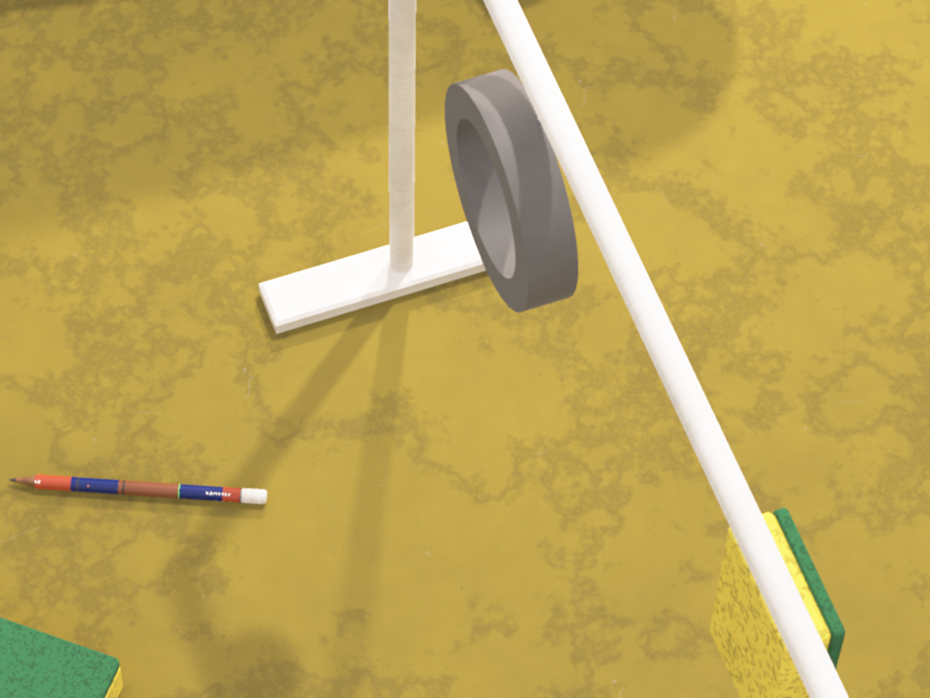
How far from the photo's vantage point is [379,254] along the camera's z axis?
1.879m

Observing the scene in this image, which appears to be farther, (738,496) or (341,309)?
(341,309)

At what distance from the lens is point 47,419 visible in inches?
72.13

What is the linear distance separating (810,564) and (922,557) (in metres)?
0.458

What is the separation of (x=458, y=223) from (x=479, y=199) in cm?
35.6

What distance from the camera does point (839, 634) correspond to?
1337 millimetres

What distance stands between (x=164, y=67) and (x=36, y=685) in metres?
0.422

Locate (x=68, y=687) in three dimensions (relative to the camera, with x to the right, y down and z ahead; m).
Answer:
(-0.205, 0.175, 1.713)

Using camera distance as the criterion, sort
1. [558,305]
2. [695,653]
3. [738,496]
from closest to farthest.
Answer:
[738,496] < [695,653] < [558,305]

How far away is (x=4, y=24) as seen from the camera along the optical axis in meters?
1.974

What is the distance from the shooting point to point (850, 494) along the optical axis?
5.958ft

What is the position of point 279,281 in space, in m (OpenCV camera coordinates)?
(-0.104, -0.038, 1.868)

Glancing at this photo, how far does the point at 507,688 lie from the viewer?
175.1 cm

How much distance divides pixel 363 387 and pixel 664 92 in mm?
268

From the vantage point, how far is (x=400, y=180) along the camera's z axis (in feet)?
5.889

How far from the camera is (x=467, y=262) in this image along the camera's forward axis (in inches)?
73.90

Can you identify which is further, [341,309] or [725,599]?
[341,309]
